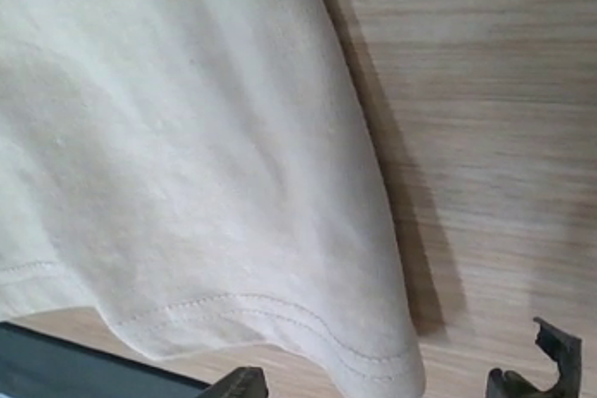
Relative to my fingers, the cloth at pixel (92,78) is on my left.
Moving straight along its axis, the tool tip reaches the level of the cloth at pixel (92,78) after 0.062 m.
